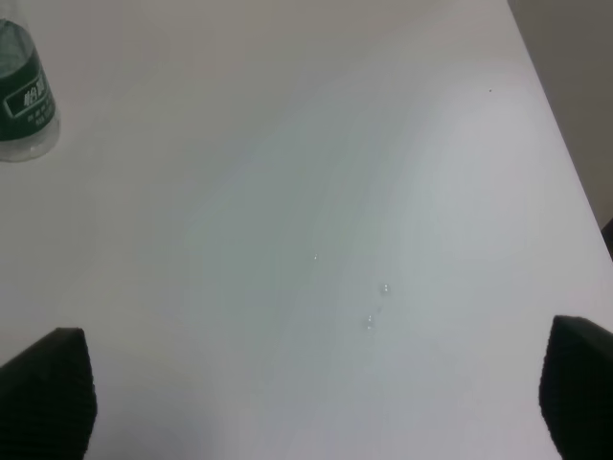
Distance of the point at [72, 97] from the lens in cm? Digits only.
46.8
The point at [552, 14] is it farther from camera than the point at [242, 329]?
yes
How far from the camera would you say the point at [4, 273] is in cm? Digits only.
36.7
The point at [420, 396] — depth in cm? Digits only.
36.0
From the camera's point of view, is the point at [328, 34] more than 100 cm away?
no
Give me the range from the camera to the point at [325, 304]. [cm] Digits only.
38.6
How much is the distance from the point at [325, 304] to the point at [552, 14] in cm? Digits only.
56.1
